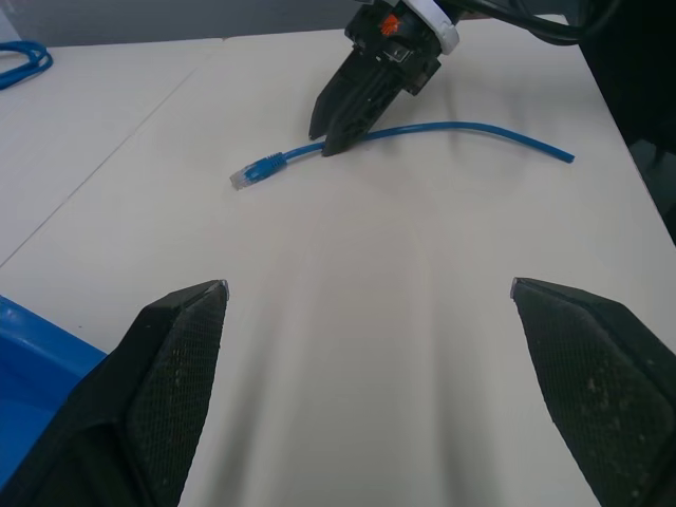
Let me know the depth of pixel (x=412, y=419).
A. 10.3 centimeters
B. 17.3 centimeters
B.
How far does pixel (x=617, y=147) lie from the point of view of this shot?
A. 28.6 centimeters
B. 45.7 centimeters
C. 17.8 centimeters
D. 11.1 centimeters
A.
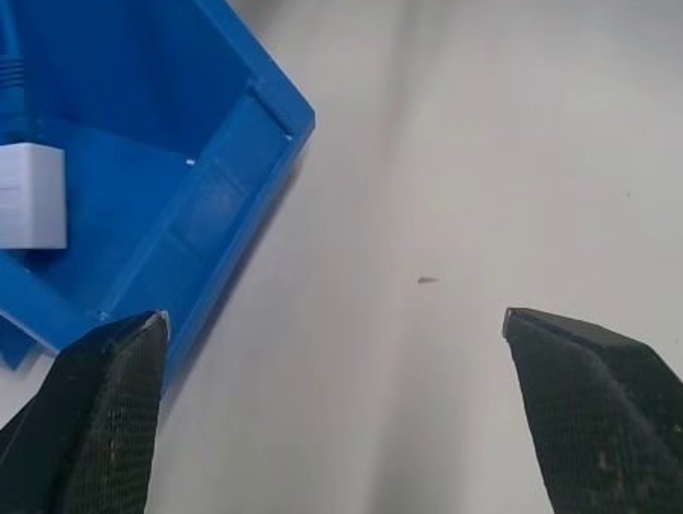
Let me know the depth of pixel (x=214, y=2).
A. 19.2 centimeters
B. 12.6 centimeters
A.
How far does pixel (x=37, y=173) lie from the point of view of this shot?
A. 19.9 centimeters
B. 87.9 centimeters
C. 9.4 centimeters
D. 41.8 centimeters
A.
